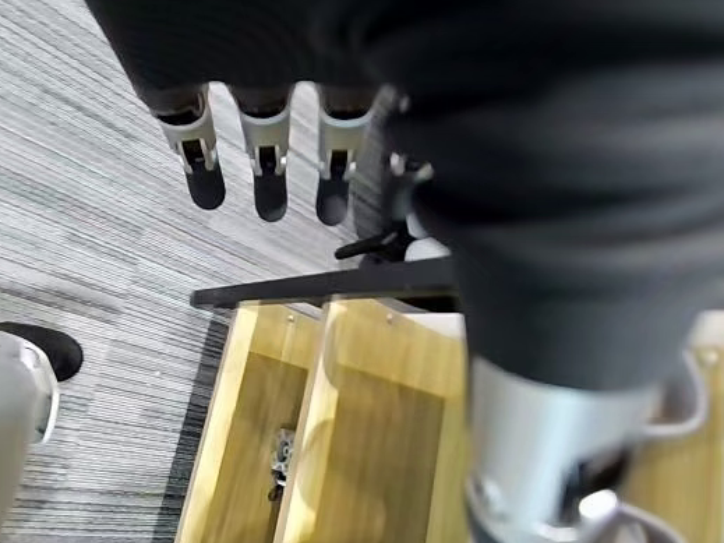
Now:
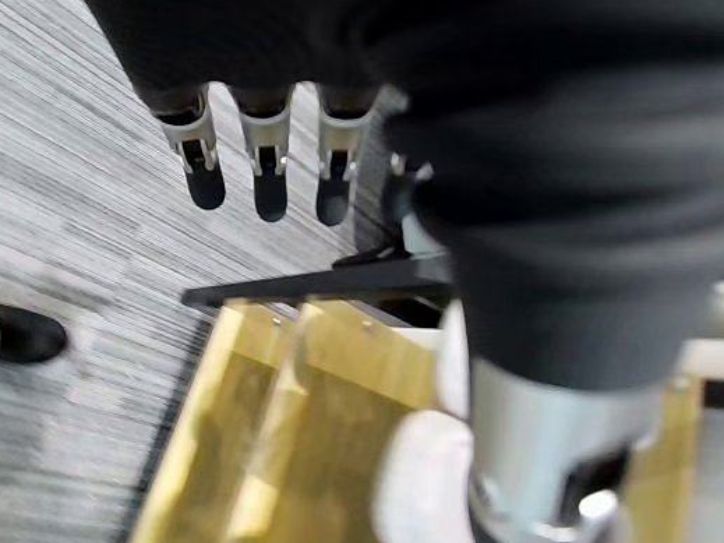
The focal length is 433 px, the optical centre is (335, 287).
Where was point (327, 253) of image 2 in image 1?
[329, 242]
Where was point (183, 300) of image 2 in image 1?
[193, 302]
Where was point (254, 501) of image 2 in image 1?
[298, 505]
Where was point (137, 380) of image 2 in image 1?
[155, 387]
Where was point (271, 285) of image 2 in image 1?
[286, 284]
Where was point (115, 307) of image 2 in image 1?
[125, 315]
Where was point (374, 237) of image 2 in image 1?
[375, 224]
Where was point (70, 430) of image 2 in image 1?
[94, 445]
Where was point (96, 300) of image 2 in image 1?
[106, 310]
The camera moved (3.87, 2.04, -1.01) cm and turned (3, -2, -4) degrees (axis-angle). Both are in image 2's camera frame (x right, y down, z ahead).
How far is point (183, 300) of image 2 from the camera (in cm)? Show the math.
Match in image 1: (193, 302)
Lens distortion: small
Corrected for the turn = (193, 302) rotated by (-3, 2, 4) degrees = (208, 315)
Parallax in x = 208 − 183 = 25 px
Pixels from centre = 208 − 335 = -127 px
Depth = (focal length × move right − pixels from centre × move ahead) / parallax = (433 × 3.87 − (-127) × (-1.01)) / 25 = (1675.71 − 128.27) / 25 = 1547.44 / 25 = 61.9 cm
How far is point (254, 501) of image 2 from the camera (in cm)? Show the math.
Match in image 1: (298, 505)
Lens distortion: small
Corrected for the turn = (298, 505) rotated by (-3, 2, 4) degrees = (296, 531)
Parallax in x = 296 − 254 = 42 px
Pixels from centre = 296 − 335 = -39 px
Depth = (focal length × move right − pixels from centre × move ahead) / parallax = (433 × 3.87 − (-39) × (-1.01)) / 42 = (1675.71 − 39.39) / 42 = 1636.32 / 42 = 39.0 cm
